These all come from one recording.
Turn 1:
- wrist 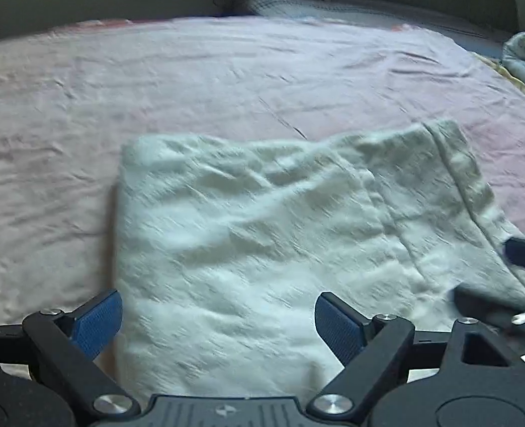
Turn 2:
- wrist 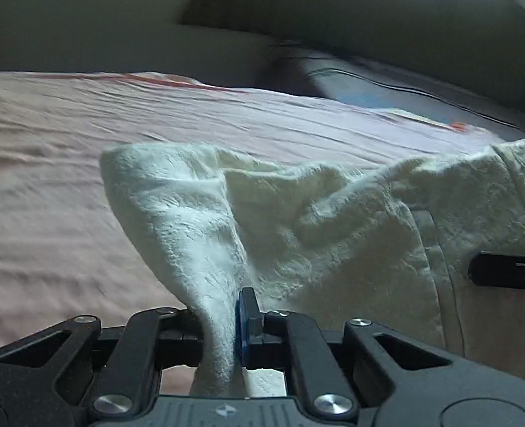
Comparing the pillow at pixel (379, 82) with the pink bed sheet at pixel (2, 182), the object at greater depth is the pillow.
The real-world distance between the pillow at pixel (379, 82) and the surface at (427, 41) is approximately 54.1 cm.
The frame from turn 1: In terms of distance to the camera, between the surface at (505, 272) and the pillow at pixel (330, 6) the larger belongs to the pillow at pixel (330, 6).
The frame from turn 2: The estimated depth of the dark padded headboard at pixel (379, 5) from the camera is 129.5 cm.
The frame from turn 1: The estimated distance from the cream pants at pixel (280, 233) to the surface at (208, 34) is 53.2 cm.
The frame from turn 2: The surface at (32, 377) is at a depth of 5.9 cm.
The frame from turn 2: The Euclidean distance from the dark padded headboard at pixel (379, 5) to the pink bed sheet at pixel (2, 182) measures 147.1 cm.
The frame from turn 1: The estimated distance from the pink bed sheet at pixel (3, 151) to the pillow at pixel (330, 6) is 121.4 cm.
